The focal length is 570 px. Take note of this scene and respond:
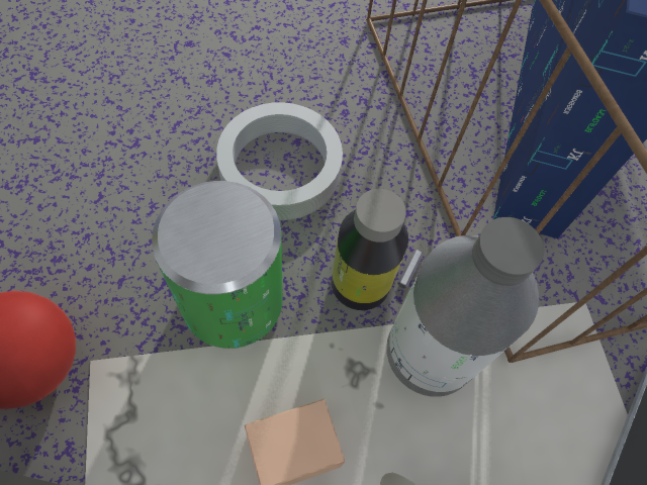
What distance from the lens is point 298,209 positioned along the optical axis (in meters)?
0.451

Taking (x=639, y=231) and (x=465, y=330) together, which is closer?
(x=465, y=330)

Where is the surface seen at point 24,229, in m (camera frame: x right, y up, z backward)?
(-0.232, 0.010, -0.444)

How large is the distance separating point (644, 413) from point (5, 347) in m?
0.415

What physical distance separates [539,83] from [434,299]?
9.30 inches

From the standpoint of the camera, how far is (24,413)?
38.2cm

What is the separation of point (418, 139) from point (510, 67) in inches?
5.40

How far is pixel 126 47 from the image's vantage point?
53.7 centimetres

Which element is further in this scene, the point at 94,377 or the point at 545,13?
the point at 545,13

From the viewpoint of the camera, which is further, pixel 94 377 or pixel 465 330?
pixel 94 377

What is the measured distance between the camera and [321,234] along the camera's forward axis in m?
0.457

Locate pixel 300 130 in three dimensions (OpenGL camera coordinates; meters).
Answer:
(-0.020, 0.096, -0.493)

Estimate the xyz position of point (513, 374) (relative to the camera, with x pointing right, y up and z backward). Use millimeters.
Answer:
(136, -95, -411)

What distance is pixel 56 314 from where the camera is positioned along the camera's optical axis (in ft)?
1.193

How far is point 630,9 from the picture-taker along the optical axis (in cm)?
28.4

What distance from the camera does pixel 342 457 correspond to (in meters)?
0.346

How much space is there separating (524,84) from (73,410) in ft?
1.461

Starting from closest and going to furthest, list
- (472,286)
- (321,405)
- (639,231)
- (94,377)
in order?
(472,286)
(321,405)
(94,377)
(639,231)

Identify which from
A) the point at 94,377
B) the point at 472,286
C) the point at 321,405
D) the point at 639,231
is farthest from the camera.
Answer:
the point at 639,231

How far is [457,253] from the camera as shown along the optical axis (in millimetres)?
295

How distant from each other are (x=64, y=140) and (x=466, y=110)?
1.161 feet

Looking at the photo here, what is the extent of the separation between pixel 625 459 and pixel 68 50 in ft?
1.849

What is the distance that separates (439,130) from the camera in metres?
0.512
